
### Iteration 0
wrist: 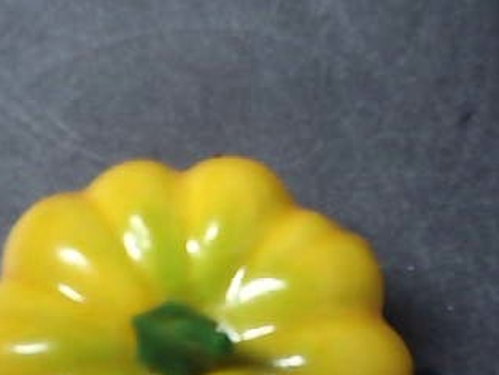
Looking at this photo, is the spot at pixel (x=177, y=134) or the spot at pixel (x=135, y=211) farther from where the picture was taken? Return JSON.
{"answer": "spot at pixel (x=177, y=134)"}
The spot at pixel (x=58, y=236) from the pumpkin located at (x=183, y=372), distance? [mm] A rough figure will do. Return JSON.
{"answer_mm": 30}
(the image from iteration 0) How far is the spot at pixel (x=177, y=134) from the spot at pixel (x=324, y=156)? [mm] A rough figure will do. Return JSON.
{"answer_mm": 37}

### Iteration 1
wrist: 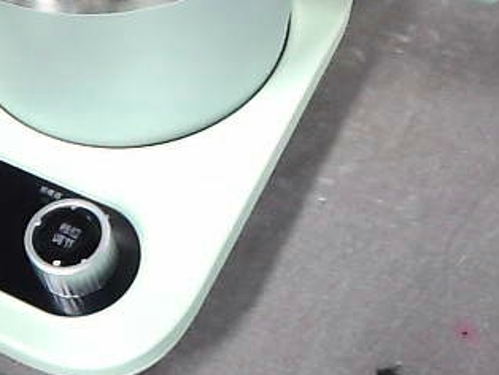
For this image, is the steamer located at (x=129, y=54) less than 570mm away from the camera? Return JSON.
{"answer": true}
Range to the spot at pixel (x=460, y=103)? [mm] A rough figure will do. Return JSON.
{"answer_mm": 396}
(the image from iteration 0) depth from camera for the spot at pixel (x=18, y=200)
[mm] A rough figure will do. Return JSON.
{"answer_mm": 171}
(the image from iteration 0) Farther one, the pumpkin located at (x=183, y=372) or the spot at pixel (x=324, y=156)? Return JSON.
{"answer": "spot at pixel (x=324, y=156)"}

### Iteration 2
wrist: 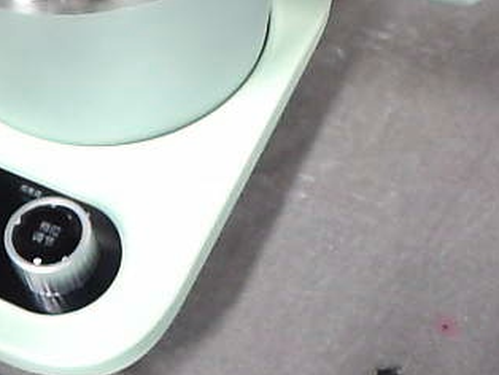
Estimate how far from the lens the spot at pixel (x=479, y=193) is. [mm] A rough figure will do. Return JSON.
{"answer_mm": 369}
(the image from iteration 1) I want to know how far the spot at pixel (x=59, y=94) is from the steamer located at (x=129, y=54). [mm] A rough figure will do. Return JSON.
{"answer_mm": 39}

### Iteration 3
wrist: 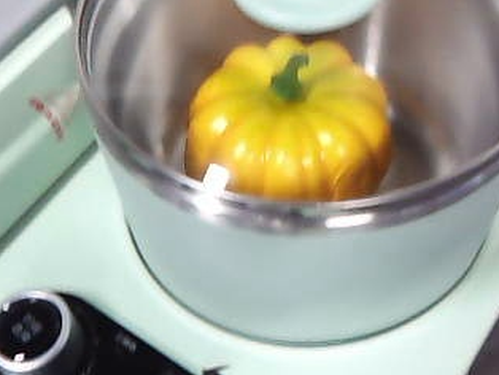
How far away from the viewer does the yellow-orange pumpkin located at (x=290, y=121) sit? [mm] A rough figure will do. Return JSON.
{"answer_mm": 268}
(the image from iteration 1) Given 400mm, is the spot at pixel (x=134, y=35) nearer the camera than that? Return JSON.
{"answer": true}

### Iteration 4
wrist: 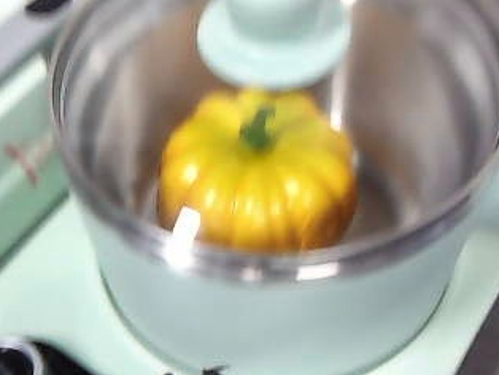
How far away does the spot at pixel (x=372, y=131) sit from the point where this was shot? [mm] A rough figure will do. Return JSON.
{"answer_mm": 297}
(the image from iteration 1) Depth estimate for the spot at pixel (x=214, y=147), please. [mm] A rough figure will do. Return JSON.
{"answer_mm": 309}
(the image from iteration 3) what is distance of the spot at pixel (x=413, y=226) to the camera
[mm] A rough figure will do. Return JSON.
{"answer_mm": 209}
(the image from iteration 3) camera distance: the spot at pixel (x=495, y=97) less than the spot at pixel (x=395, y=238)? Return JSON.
{"answer": false}
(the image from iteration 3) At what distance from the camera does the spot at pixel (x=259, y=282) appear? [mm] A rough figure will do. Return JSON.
{"answer_mm": 232}
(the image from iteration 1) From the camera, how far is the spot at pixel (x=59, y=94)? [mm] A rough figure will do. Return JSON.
{"answer_mm": 280}
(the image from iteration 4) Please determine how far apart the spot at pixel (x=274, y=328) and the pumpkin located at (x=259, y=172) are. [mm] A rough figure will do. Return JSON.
{"answer_mm": 67}
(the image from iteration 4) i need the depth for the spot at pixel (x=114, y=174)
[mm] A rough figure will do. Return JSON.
{"answer_mm": 280}
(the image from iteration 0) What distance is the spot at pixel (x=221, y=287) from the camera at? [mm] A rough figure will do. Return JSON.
{"answer_mm": 109}
